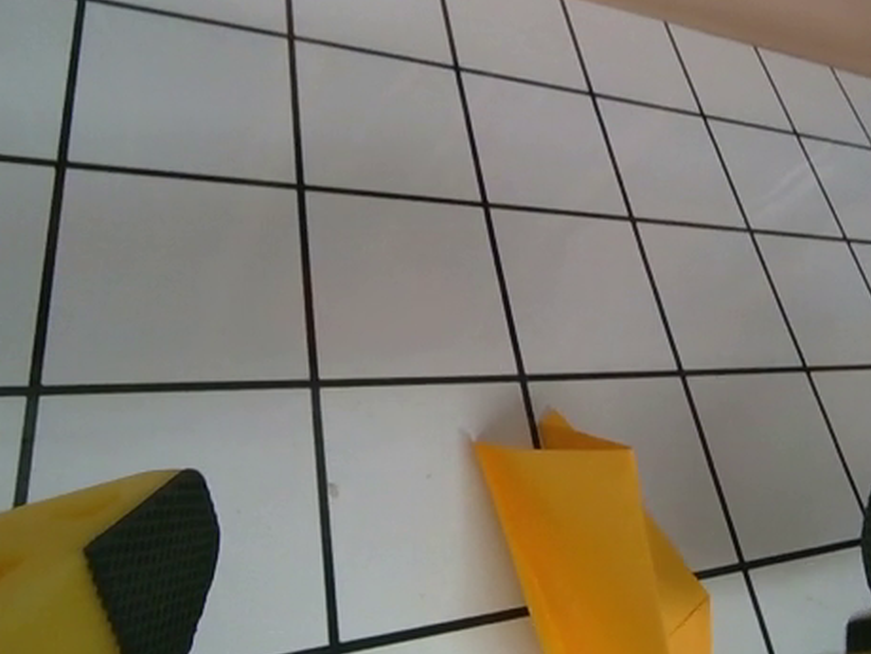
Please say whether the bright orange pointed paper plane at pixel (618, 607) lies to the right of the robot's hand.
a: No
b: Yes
b
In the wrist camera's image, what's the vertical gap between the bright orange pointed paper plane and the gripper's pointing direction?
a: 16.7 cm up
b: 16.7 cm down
b
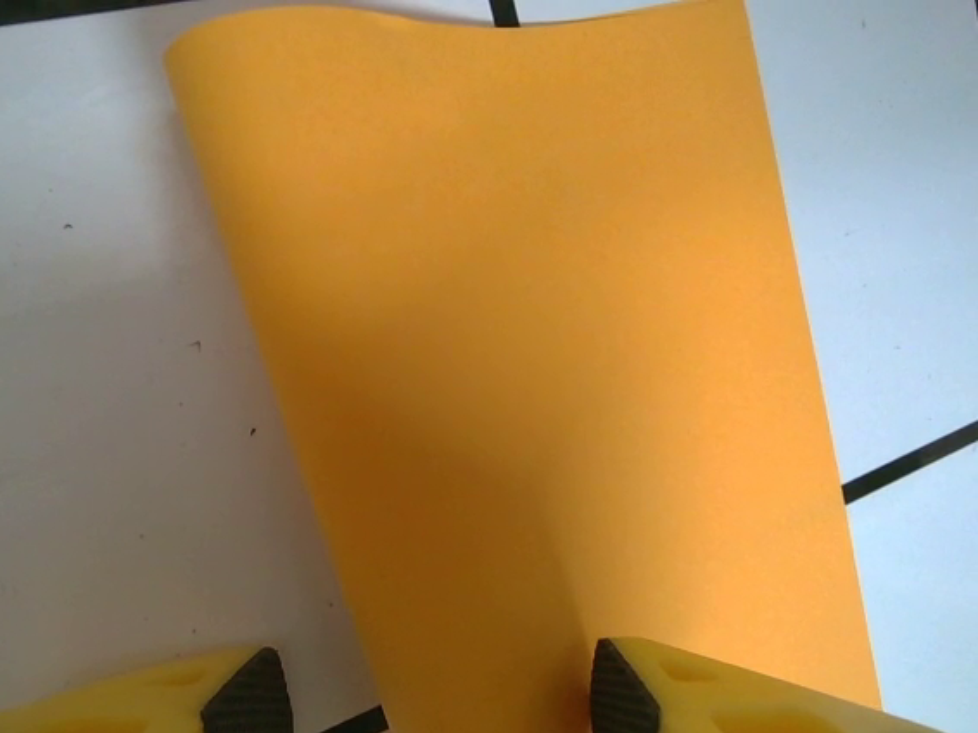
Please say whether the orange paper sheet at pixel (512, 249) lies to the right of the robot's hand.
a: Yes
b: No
a
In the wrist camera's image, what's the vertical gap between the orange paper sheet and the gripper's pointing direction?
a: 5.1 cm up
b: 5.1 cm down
a
